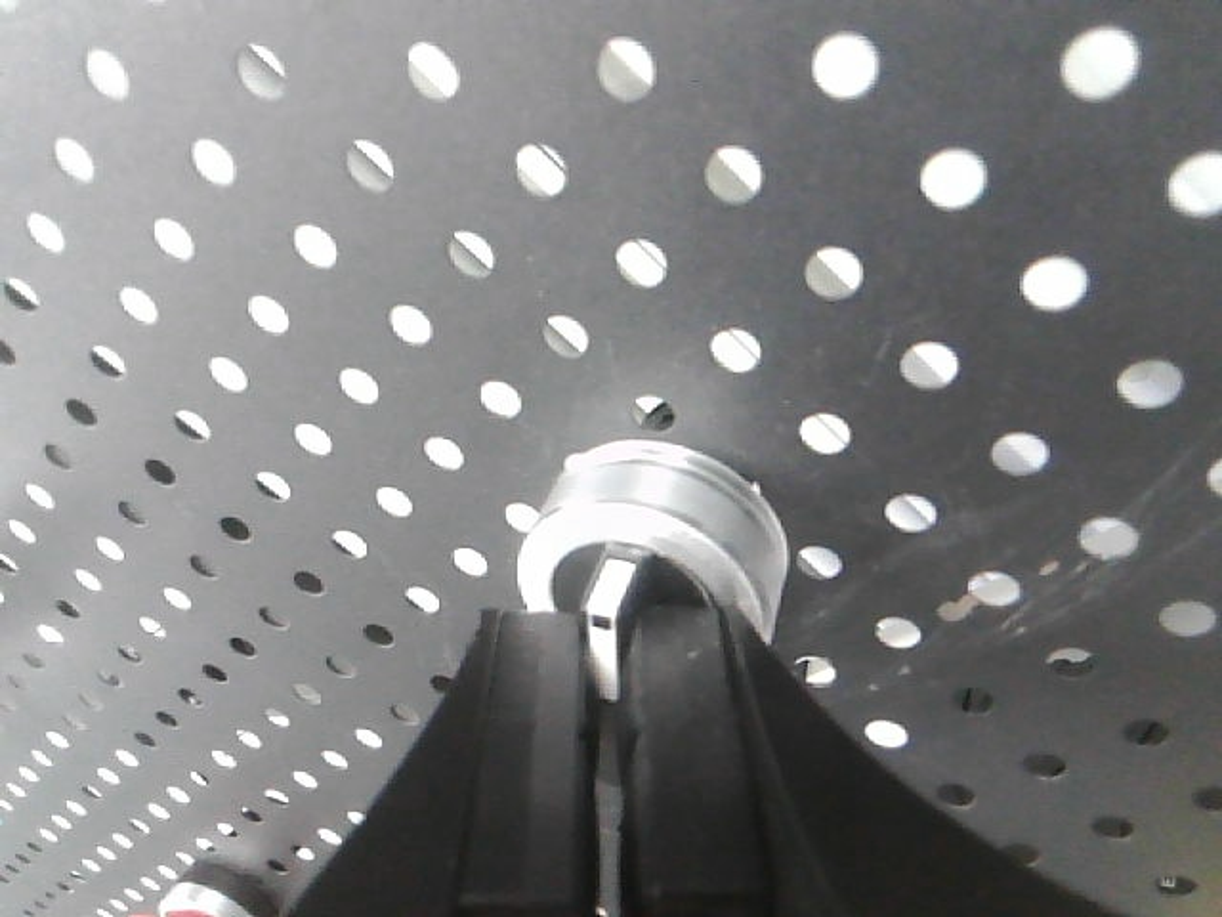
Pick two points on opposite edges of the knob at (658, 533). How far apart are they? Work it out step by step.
Real size ≈ 4.0 cm
Endpoints: (536, 516), (790, 552)
Apparent size = √((790 - 536)² + (552 - 516)²) = 257 px
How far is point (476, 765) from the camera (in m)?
0.082
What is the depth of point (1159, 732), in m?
0.148
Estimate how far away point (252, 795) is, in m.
0.242
